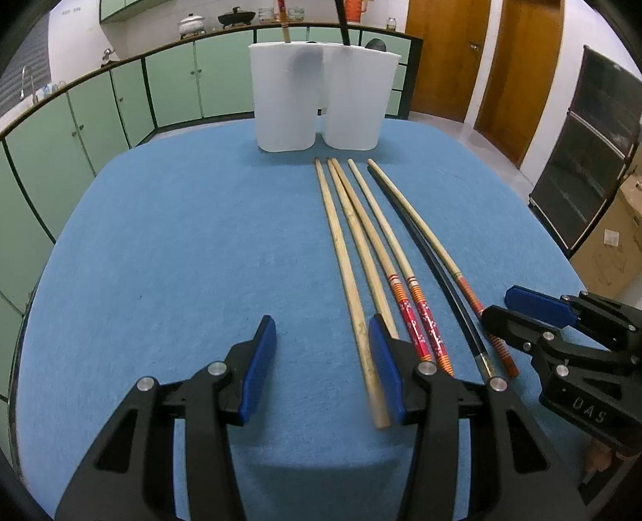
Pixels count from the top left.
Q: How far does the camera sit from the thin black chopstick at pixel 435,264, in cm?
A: 15.5 centimetres.
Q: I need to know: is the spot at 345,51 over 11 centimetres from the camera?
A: Yes
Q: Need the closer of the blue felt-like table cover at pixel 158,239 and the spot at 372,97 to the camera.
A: Looks like the blue felt-like table cover at pixel 158,239.
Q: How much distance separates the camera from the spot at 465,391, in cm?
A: The camera is 6.4 centimetres from the spot at 465,391.
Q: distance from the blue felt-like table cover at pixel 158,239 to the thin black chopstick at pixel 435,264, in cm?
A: Best guess: 20.2 centimetres.
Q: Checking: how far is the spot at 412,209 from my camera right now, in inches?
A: 7.4 inches.
